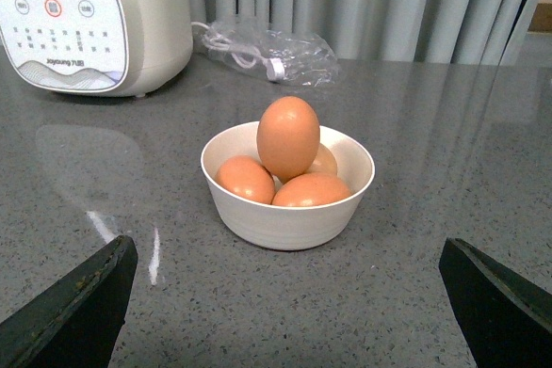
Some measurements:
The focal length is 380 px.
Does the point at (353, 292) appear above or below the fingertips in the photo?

The point at (353, 292) appears below the fingertips in the photo.

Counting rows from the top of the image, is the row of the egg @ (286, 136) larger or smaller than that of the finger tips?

The row number is smaller for the egg @ (286, 136).

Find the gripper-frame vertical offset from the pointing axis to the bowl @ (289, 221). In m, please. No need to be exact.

Go 0.07 meters down.

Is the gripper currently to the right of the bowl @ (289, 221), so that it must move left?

no

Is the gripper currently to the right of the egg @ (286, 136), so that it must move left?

no

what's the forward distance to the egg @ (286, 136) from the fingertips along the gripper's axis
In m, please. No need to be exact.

Still 0.14 meters.

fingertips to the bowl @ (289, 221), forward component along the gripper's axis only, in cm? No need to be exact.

Looks like 10 centimeters.

